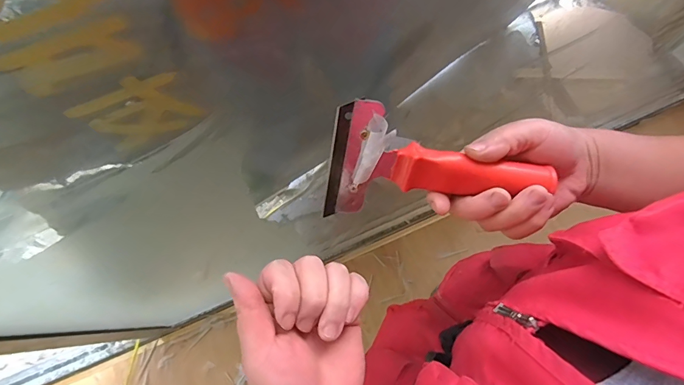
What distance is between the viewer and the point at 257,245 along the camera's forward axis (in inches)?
46.38

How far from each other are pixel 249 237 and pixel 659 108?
1438 mm

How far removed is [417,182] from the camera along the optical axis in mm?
280

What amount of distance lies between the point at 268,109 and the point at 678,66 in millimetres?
1464

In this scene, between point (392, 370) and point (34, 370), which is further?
point (34, 370)

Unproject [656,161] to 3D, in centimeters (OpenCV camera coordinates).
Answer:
(23.7, -2.4, 29.4)

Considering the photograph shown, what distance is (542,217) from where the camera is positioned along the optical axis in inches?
10.83

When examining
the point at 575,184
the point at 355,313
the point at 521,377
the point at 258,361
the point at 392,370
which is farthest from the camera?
the point at 392,370

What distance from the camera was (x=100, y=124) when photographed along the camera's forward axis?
0.323 meters

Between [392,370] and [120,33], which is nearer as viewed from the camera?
[120,33]

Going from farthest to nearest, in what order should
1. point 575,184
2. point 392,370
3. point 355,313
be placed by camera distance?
1. point 392,370
2. point 575,184
3. point 355,313

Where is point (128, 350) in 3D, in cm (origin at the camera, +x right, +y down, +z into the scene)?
(-65.3, 48.3, 119.6)

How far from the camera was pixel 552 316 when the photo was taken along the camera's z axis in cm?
22.7

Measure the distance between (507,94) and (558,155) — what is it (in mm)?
1217

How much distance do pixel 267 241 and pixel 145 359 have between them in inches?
20.50

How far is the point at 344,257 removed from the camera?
1.248 m

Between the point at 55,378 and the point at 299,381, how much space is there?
52.48 inches

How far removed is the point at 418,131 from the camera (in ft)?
4.286

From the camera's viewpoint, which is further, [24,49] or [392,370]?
[392,370]

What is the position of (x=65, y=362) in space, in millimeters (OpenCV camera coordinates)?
(-844, 517, 1193)

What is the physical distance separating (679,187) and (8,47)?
1.495 feet

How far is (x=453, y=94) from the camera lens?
131.9 cm

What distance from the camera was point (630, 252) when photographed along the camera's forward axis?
0.681 ft
